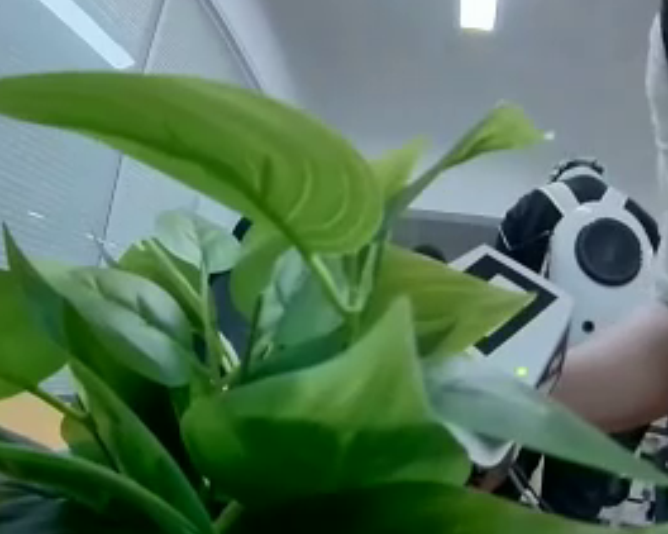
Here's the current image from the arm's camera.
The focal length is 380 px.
Input: How far into the scene is the surface at column 355, row 62, counting from the camera in meters? No need to be exact.
Output: 3.1m
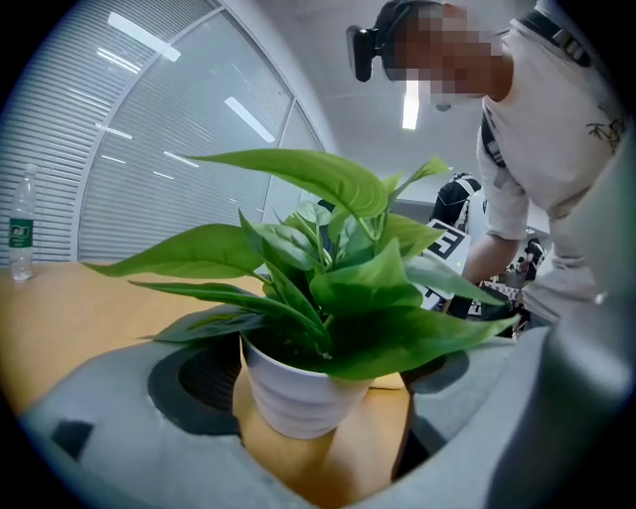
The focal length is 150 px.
Input: How far into the scene is the surface at column 398, row 150, counting from the camera in meters? No need to be exact.
Output: 2.3m
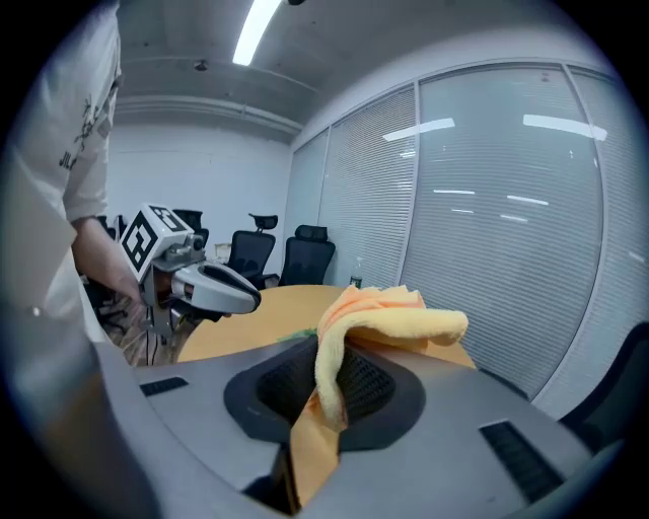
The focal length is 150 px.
Input: How far into the scene is the surface at column 273, row 141, counting from the camera in meters? No need to be exact.
Output: 2.3m
